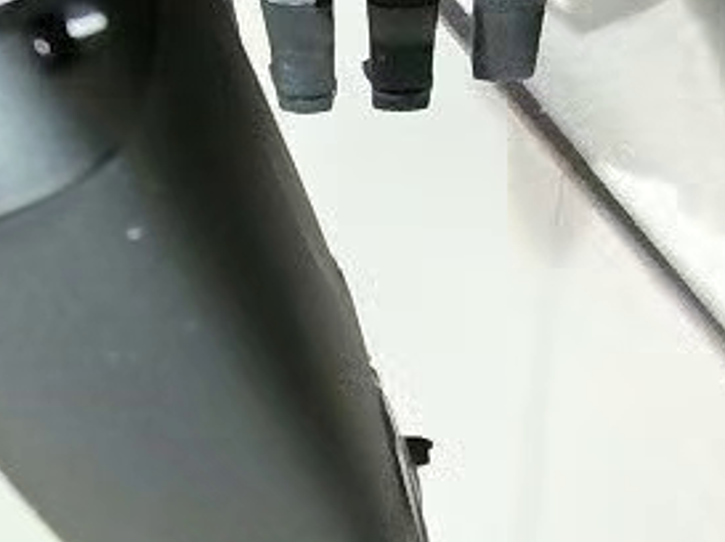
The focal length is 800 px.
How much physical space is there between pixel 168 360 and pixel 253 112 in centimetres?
2.2

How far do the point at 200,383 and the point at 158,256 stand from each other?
0.042 ft

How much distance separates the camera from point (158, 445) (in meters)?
0.068

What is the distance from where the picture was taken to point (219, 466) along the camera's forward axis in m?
0.070

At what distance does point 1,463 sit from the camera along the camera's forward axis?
7.1cm

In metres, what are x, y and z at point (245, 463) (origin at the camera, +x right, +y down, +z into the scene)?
(-0.010, 0.017, 0.071)

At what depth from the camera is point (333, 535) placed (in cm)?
8.0

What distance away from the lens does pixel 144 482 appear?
0.231 feet

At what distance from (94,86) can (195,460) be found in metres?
0.034

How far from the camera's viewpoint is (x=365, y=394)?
0.080m

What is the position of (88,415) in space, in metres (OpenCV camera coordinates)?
(-0.023, 0.012, 0.066)

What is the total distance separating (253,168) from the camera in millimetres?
66

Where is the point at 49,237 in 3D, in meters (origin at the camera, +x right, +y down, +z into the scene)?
(-0.021, -0.002, 0.054)

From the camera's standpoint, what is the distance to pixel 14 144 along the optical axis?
0.050 meters

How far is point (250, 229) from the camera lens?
65 millimetres
